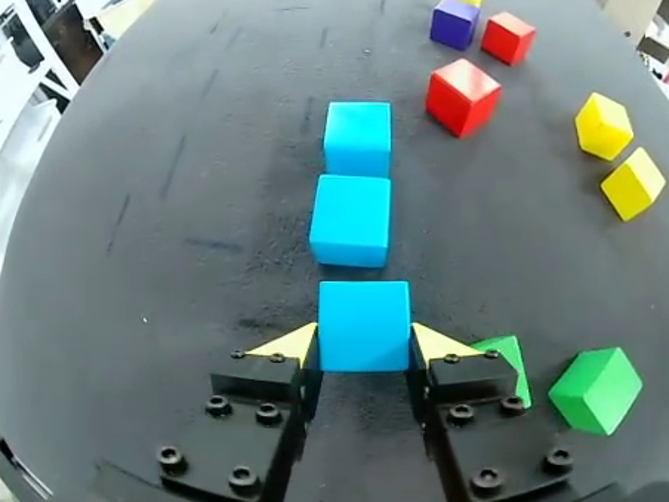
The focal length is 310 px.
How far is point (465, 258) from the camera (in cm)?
14.3
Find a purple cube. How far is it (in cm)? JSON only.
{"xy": [453, 17], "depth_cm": 19.3}
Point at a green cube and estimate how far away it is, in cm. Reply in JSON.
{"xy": [594, 394], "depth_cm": 8.4}
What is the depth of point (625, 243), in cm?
14.2
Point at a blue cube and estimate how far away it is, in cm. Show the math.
Location: (364, 329)
Edge pixels: (318, 326), (410, 326)
Size in pixels = 410 - 318 = 92 px
Actual size ≈ 3.0 cm
Depth = focal length * actual size / size in pixels = 310 * 3.0 / 92 = 10.1 cm
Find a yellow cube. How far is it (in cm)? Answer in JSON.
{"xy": [604, 129], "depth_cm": 15.0}
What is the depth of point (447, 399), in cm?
6.5
